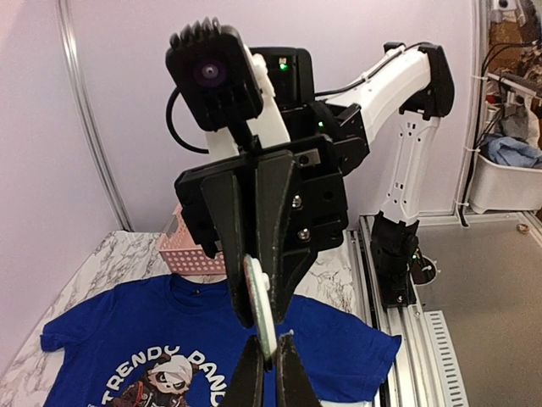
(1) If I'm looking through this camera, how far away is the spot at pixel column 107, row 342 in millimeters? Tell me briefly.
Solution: Depth: 457 mm.
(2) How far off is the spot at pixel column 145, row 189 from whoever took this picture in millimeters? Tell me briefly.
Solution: Looks like 820 mm.
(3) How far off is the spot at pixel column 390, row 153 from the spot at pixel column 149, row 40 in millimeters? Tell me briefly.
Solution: Roughly 666 mm.
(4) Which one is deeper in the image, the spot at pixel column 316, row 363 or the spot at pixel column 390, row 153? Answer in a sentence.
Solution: The spot at pixel column 390, row 153 sits farther back.
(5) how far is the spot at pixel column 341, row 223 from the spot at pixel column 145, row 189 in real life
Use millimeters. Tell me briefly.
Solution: Roughly 772 mm.
